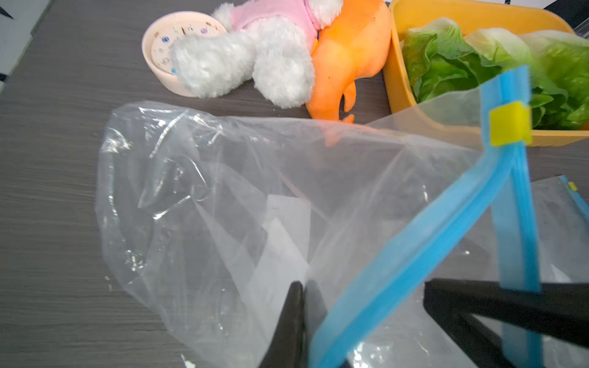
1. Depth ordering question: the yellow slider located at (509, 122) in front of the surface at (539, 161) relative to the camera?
yep
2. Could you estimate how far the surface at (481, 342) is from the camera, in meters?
The depth is 0.095 meters.
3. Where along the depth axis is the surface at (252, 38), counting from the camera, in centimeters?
I'd say 27.2 centimeters.
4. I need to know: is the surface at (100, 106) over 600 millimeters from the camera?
nope
